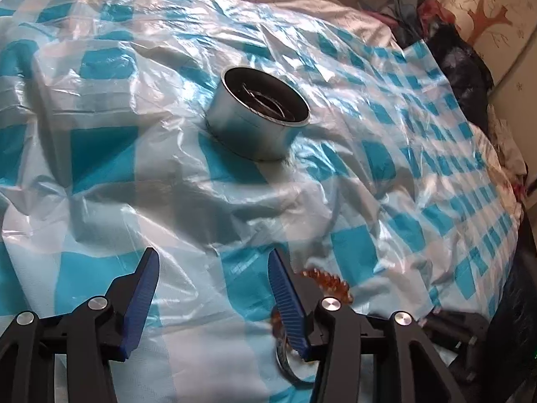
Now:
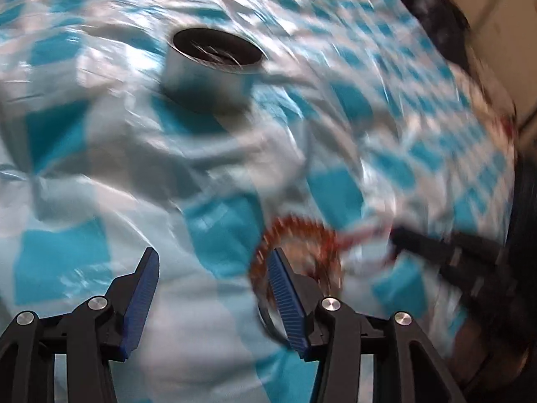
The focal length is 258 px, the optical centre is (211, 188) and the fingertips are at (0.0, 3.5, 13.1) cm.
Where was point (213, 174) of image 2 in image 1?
[251, 222]
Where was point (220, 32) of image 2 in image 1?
[268, 77]
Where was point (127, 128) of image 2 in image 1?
[176, 165]
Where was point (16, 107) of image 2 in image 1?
[63, 120]
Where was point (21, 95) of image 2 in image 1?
[69, 107]
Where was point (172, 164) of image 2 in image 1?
[216, 208]
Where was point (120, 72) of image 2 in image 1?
[168, 101]
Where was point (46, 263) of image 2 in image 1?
[86, 289]
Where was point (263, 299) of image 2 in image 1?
[281, 342]
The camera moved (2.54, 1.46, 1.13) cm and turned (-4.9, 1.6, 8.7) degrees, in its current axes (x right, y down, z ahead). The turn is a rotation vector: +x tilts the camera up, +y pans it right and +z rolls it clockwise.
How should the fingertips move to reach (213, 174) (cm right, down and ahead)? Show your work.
In image 1: (251, 222)
Lens distortion: small
With the camera's turn undone = (251, 222) rotated by (4.9, -1.6, -8.7) degrees = (246, 194)
Disparity in x = 246 - 213 = 33 px
Pixels from centre = 246 - 211 = 35 px
Depth = (focal length * move right - pixels from centre * move ahead) / disparity = (258 * 2.54 - 35 * 1.13) / 33 = (655.32 - 39.55) / 33 = 615.77 / 33 = 18.7 cm
Right of the camera = (x - centre x) * depth / focal length = (213 - 211) * 18.7 / 258 = 0.1 cm
Down from the camera = (y - centre y) * depth / focal length = (174 - 188) * 18.7 / 258 = -1.0 cm
Offset = (right, down, depth) - fingertips = (0.1, -1.0, 18.7) - (0.0, 3.5, 13.1) = (0.1, -4.5, 5.6) cm
Is that point where the fingertips would close? no
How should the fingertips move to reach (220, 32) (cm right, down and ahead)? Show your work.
In image 1: (268, 77)
Lens distortion: too large to triangulate
Depth by eye: about 24.3 cm
Right of the camera: about 0.9 cm
Down from the camera: about -16.9 cm
Offset = (right, down, depth) - fingertips = (0.9, -16.9, 24.3) - (0.0, 3.5, 13.1) = (0.9, -20.4, 11.2) cm
Is that point where the fingertips would close? no
